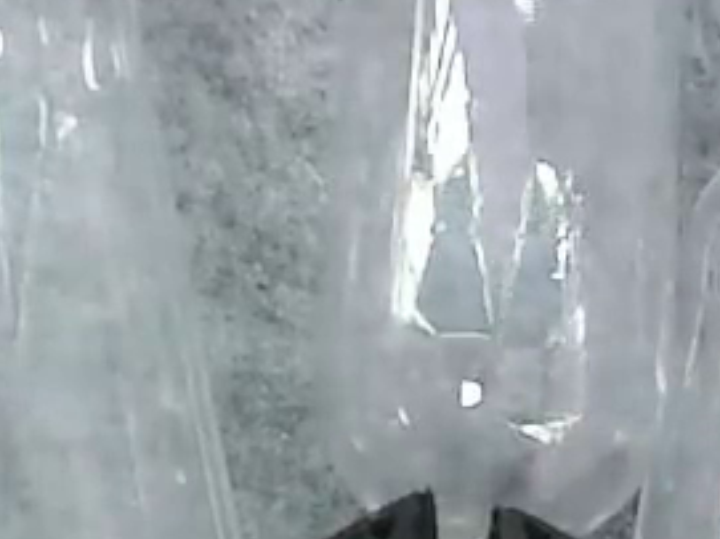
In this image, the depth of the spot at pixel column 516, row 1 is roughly 157 mm.
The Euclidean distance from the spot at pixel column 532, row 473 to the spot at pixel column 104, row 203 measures 64 mm.
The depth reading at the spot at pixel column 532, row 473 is 144 mm.
